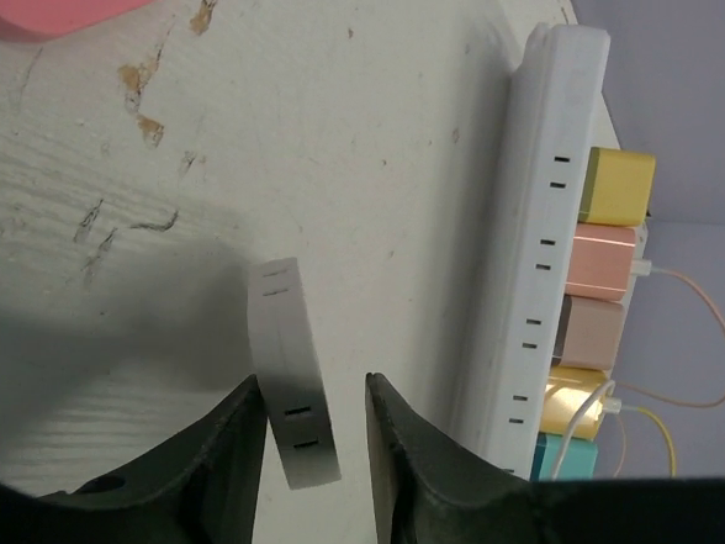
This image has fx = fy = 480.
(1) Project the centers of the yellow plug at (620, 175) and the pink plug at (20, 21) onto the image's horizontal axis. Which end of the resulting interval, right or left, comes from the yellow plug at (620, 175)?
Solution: right
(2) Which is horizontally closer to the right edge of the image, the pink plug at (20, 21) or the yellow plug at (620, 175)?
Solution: the yellow plug
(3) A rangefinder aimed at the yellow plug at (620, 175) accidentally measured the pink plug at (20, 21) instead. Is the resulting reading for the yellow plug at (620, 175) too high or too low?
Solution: too low
